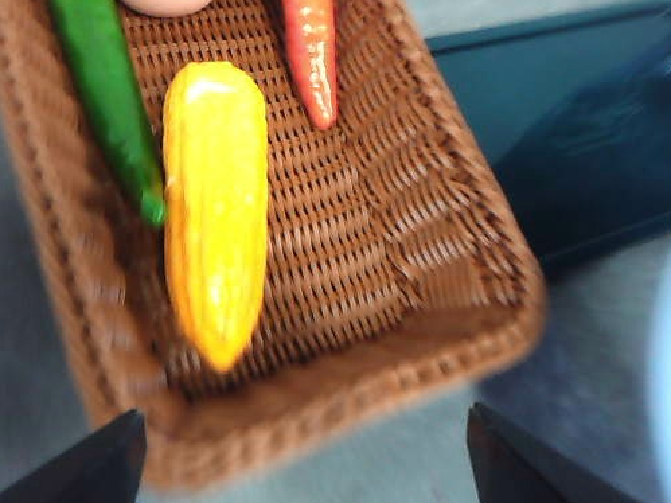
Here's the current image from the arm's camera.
Can you see the basket? Yes or no?
yes
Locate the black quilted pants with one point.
not found
Where in the image do you see the carrot, and how far from the camera (in centimetres)?
(309, 34), 32.2 centimetres
Guess how far point (160, 182) is from the lens. Give it in centimetres. Number only.
26.2
what depth is the green cucumber near (108, 81) at
Give it in centimetres. Number only.
28.6
Give a pixel on the corn, and its distance along the optical axis in centimetres.
(215, 209), 25.7 centimetres
